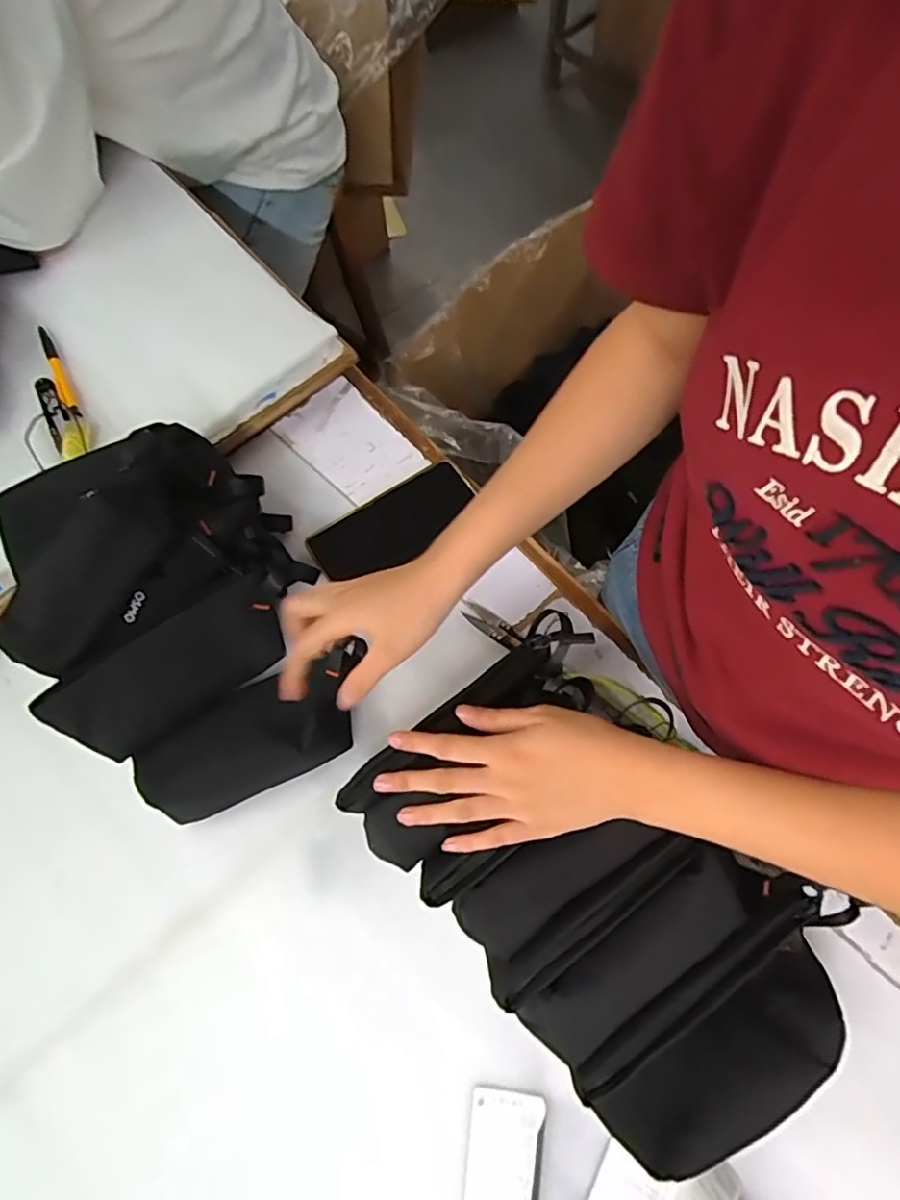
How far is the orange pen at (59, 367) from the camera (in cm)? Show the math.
Opposite edges: (41, 326), (75, 417)
True size across the line of sight ≈ 9.6 cm
Size in pixels = √((75 - 41)² + (417 - 326)²) = 97 px
Focal length ≈ 590 px
Depth = focal length · true size / size in pixels = 590 · 9.6 / 97 = 58.4 cm
